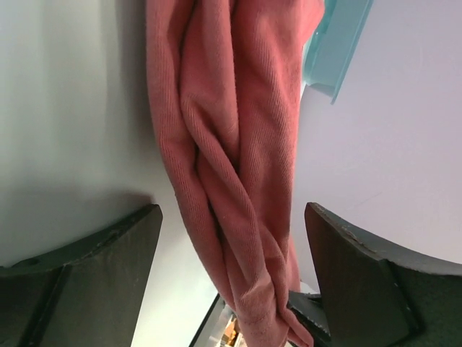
Determine how far the end effector tips are from the red cloth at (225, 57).
Options: 3.0 cm | 8.0 cm | 1.8 cm | 4.9 cm
-> 8.0 cm
